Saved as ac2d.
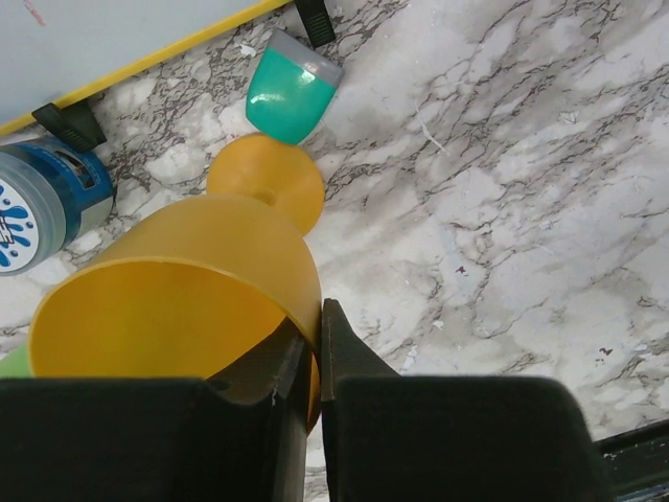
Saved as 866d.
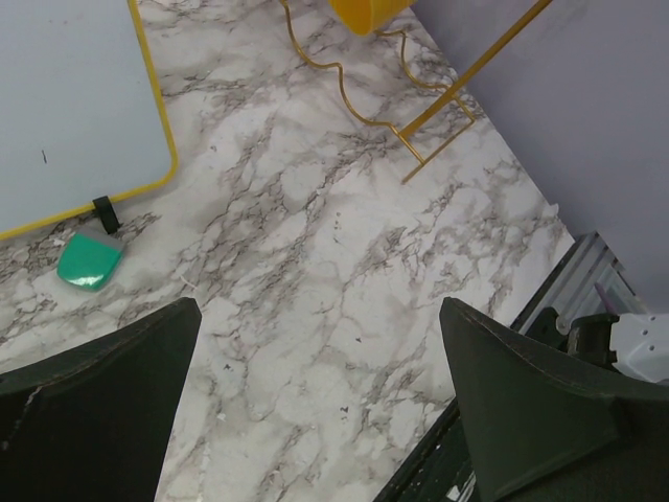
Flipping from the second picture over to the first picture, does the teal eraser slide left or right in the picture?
right
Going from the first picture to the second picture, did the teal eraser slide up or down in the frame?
down
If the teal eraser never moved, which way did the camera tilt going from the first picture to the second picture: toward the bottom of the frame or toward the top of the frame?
toward the top of the frame
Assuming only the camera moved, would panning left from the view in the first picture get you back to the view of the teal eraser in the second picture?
no
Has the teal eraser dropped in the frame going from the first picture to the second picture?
yes
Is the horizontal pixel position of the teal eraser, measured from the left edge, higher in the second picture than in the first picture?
no
